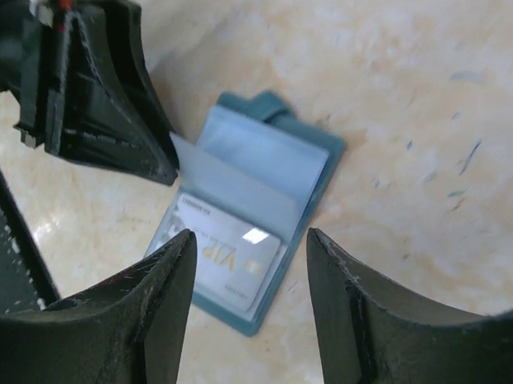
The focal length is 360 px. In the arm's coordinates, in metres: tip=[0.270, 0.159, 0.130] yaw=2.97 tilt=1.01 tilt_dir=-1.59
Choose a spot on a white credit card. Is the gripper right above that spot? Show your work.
White credit card: at (237, 248)
Where the gripper would land: (288, 235)
Gap right in the image ~ -0.038 m
Gap up in the image ~ -0.010 m
Image right, in the arm's axes = (cos(yaw), sin(yaw)) = (cos(2.97), sin(2.97)) = (-0.985, 0.171)
Image up, in the arm's axes = (-sin(yaw), cos(yaw)) = (-0.171, -0.985)
Move = gap right * image right + gap up * image up = -0.038 * (-0.985, 0.171) + (-0.010) * (-0.171, -0.985) = (0.039, 0.003) m
Target = tip + move = (0.270, 0.159) + (0.039, 0.003) = (0.309, 0.162) m
Length of the move = sqrt(0.039**2 + 0.003**2) = 0.039 m
Lined up (within 0.02 m)? 0.039 >= 0.02, so no
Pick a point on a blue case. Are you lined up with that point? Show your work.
Blue case: at (271, 154)
Where the gripper would land: (288, 235)
Gap right in the image ~ -0.011 m
Gap up in the image ~ 0.057 m
Image right, in the arm's axes = (cos(yaw), sin(yaw)) = (cos(2.97), sin(2.97)) = (-0.985, 0.171)
Image up, in the arm's axes = (-sin(yaw), cos(yaw)) = (-0.171, -0.985)
Move = gap right * image right + gap up * image up = -0.011 * (-0.985, 0.171) + 0.057 * (-0.171, -0.985) = (0.001, -0.058) m
Target = tip + move = (0.270, 0.159) + (0.001, -0.058) = (0.271, 0.101) m
Length of the move = sqrt(0.001**2 + (-0.058)**2) = 0.058 m
Lined up (within 0.02 m)? 0.058 >= 0.02, so no
